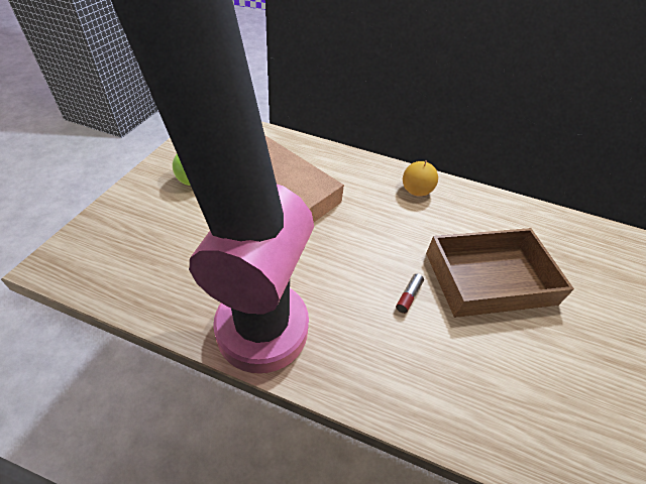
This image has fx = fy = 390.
The picture puts the tray located at <496, 271> at a depth of 61.9 centimetres.
Along the camera's viewing axis, the battery located at <410, 293> is 56.1 centimetres out.
As the crow flies, point <105, 2> to the battery located at <410, 293> is 167.5 centimetres.
The vector from the tray located at <496, 271> to point <380, 174> has a length of 28.1 centimetres.
Point <380, 174> appears at a camera distance of 76.6 centimetres.
